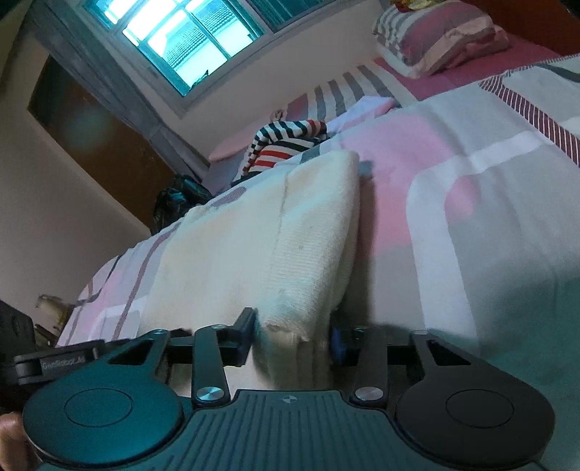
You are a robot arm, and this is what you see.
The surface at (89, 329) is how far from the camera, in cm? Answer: 43.6 centimetres from the camera.
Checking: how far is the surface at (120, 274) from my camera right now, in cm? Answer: 49.6 centimetres or so.
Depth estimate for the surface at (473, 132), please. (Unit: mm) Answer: 177 millimetres from the camera.
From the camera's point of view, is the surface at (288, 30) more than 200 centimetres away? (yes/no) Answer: no
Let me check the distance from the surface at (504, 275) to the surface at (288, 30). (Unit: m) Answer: Straight line: 1.740 metres.
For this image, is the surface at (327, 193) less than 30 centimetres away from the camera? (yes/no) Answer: yes
